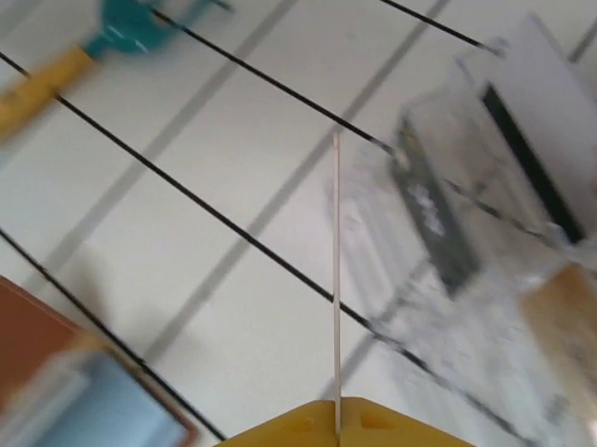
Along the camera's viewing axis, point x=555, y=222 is 197 millimetres out.
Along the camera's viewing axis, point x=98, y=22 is 402 millimetres out.
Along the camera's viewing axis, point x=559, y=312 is 191 millimetres out.
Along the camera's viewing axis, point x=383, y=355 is 267 millimetres out.
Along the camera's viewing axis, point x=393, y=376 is 262 millimetres out.
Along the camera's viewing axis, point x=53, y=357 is 285 millimetres out.
